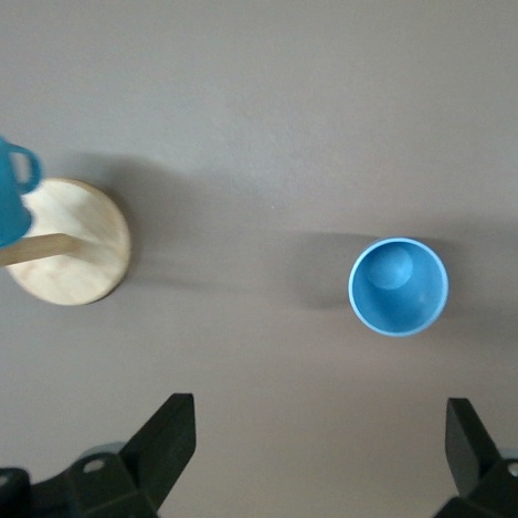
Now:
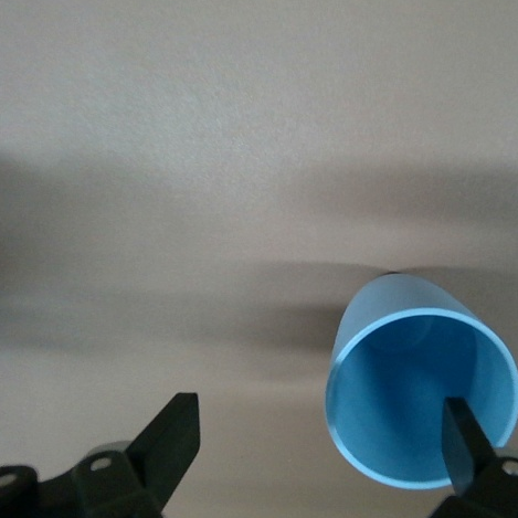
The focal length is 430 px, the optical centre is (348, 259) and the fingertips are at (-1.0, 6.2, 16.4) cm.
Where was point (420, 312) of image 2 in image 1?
[398, 239]
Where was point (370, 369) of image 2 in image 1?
[372, 305]
